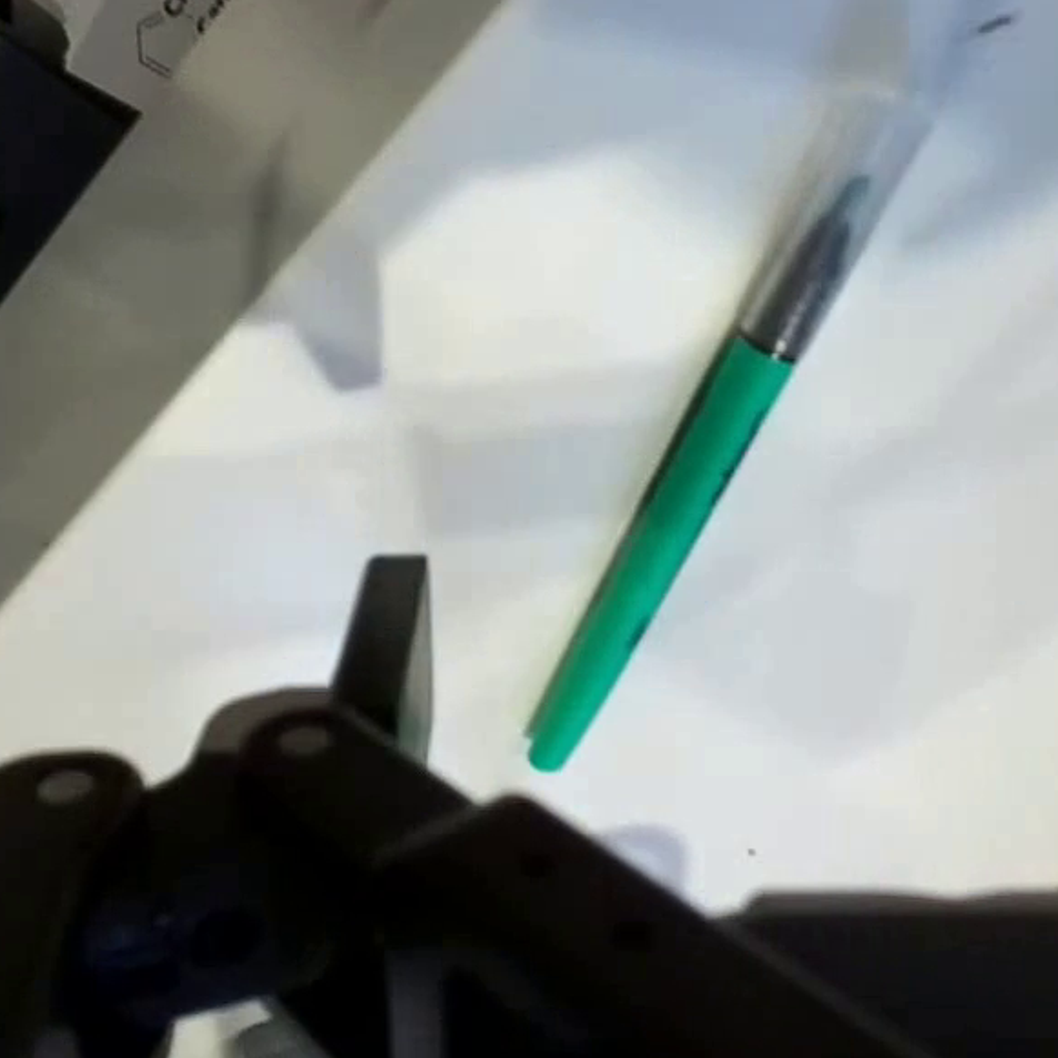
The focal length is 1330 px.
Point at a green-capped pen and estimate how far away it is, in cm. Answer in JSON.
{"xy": [809, 270], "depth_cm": 20.9}
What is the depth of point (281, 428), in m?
0.20
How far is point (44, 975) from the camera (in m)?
0.09
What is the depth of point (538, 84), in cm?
18.3
